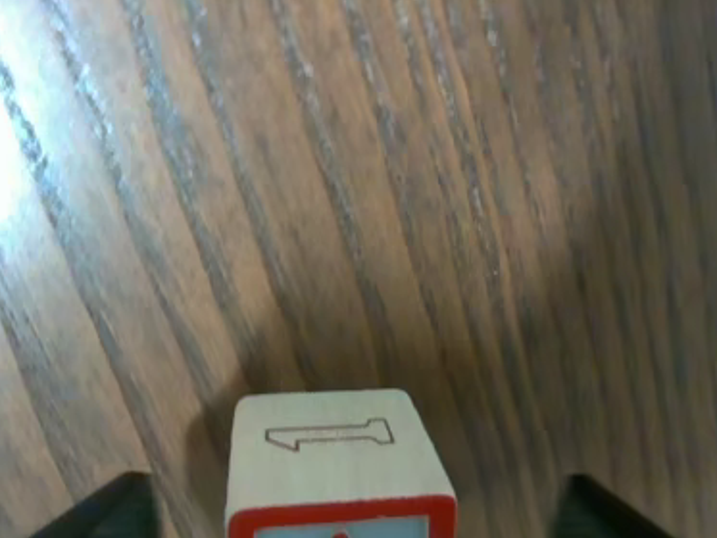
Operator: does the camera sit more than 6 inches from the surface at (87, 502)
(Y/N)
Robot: N
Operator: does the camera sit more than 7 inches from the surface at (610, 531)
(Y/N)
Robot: N
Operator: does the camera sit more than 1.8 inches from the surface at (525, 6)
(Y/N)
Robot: Y
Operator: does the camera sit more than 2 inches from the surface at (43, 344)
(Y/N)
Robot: Y
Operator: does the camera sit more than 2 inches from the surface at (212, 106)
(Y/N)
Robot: Y
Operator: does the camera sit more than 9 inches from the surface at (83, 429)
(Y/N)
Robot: N
